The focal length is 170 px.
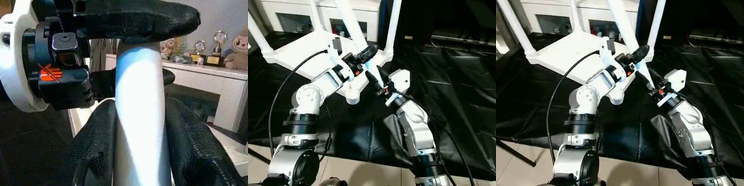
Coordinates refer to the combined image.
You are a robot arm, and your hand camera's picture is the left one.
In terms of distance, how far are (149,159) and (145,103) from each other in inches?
1.20

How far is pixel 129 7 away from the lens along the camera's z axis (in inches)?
4.10

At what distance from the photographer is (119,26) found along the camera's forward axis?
10.8cm

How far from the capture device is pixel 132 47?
0.118 meters

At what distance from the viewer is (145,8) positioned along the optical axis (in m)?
0.104

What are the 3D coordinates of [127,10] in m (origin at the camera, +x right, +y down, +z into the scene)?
(0.002, -0.051, 0.103)

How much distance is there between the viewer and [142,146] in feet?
0.295

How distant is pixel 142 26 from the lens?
0.354 ft

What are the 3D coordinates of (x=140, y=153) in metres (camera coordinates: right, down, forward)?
(0.009, 0.032, 0.089)

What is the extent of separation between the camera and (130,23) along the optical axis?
0.107 meters

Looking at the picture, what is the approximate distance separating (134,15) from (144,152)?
82mm

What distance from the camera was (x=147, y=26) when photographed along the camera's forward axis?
0.354 ft

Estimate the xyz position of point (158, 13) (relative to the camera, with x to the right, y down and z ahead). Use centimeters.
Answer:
(2.1, -5.0, 10.4)

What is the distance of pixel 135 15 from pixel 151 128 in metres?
0.070

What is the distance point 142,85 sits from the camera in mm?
103
